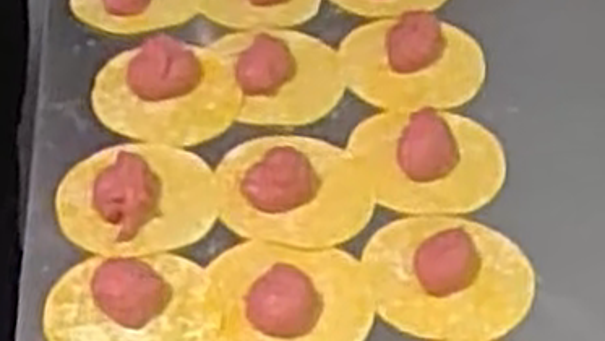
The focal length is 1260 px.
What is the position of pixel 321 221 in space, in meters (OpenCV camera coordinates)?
(0.010, 0.027, 0.674)

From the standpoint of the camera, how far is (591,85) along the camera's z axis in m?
0.781

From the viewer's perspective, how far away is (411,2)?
2.615ft

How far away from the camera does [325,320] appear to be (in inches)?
24.76

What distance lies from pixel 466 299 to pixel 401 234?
5.0 centimetres

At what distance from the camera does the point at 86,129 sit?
726 mm

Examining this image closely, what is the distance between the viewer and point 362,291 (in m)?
0.642

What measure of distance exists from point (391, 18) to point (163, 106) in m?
0.157

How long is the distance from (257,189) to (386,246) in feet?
0.246

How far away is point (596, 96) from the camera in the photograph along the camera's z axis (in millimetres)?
774

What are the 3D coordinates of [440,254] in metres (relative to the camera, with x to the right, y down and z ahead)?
(0.071, 0.043, 0.651)

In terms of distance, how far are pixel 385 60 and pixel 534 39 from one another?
10.9 cm

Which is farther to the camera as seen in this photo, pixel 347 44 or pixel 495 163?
pixel 347 44

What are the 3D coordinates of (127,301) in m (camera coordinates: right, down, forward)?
(-0.086, 0.064, 0.611)

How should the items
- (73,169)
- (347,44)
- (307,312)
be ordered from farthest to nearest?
1. (347,44)
2. (73,169)
3. (307,312)

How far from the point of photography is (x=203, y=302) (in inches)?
24.90

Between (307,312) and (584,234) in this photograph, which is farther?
(584,234)

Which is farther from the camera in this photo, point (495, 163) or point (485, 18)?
point (485, 18)

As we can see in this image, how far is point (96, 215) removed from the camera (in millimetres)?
670

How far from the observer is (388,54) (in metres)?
0.764

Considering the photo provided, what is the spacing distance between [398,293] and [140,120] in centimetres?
18.6

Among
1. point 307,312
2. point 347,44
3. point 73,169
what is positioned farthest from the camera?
point 347,44

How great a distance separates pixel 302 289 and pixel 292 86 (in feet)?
0.532
